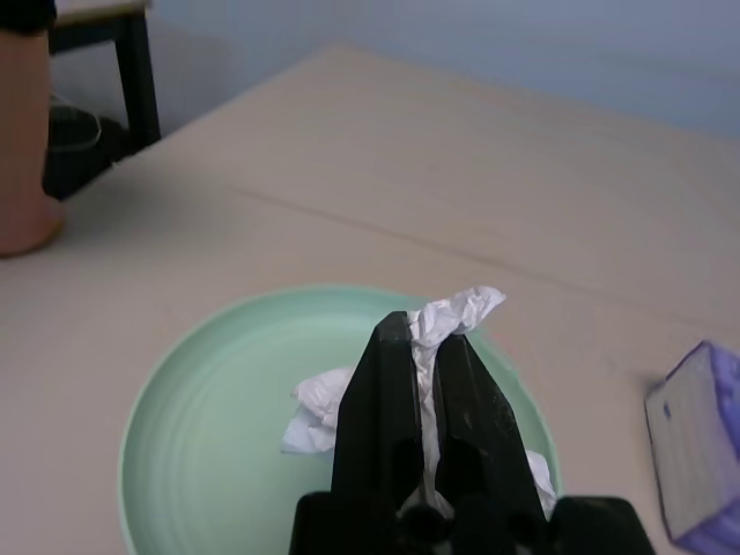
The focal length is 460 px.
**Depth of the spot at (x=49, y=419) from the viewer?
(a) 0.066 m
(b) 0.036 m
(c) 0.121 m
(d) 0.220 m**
(d)

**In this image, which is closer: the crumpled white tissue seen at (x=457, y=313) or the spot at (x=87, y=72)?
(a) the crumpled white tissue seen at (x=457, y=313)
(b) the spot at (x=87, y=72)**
(a)

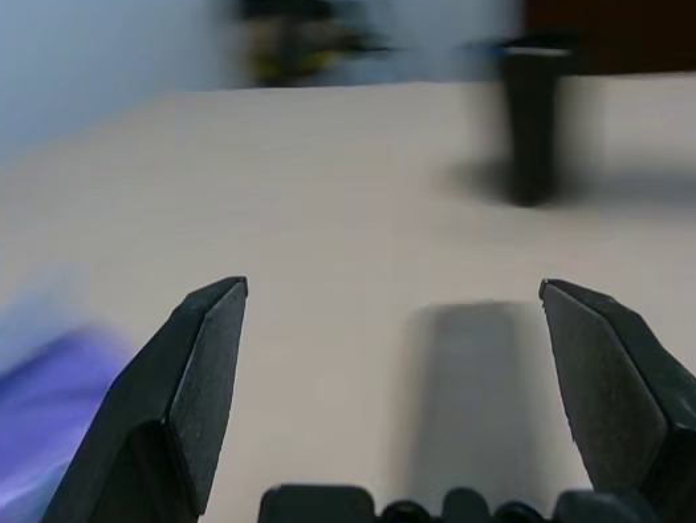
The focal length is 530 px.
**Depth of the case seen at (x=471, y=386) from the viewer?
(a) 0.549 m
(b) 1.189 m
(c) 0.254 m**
(c)

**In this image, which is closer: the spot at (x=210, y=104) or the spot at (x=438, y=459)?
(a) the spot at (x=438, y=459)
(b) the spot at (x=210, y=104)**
(a)

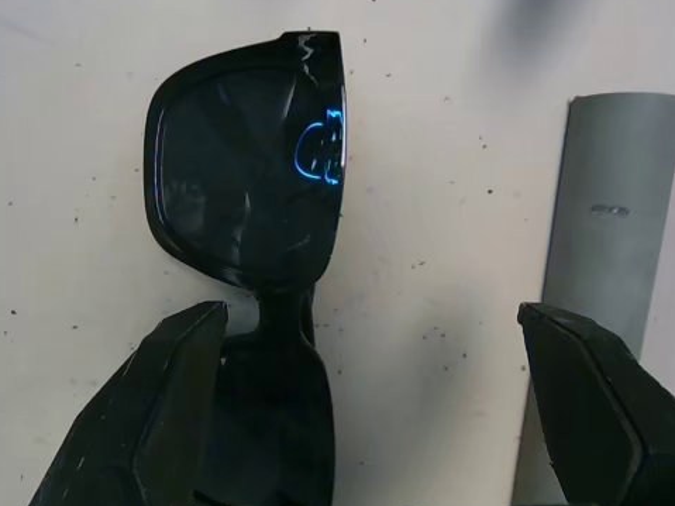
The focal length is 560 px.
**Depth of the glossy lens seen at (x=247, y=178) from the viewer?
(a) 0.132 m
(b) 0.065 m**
(a)

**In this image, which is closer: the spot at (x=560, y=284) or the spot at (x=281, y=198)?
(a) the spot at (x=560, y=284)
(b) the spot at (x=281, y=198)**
(b)

